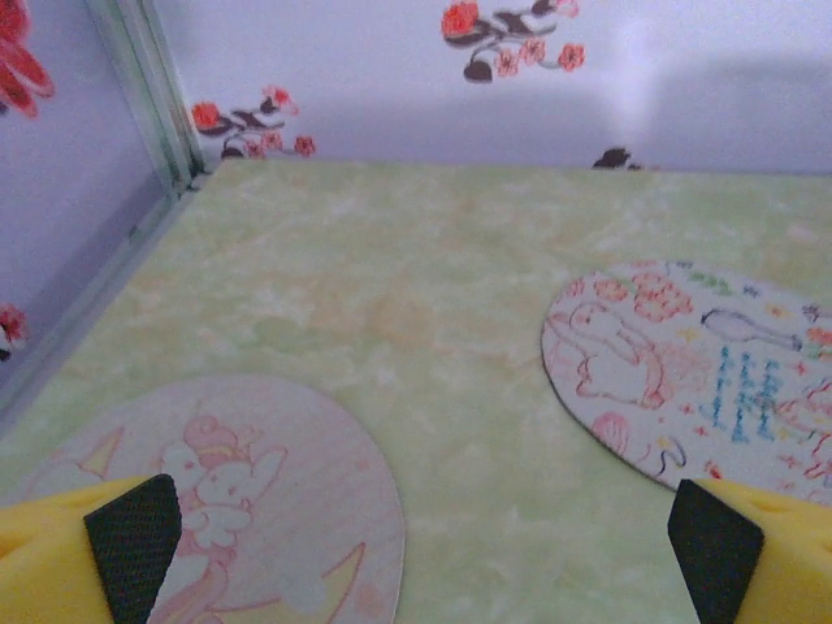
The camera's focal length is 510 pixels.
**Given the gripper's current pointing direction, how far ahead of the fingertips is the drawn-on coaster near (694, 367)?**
15.6 cm

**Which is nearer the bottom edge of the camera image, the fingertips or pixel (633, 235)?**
the fingertips

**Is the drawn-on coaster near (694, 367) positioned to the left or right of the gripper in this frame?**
right

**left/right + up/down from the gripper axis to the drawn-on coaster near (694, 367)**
right 14.5 cm / down 8.6 cm

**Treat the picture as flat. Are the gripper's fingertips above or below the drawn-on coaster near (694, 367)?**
below

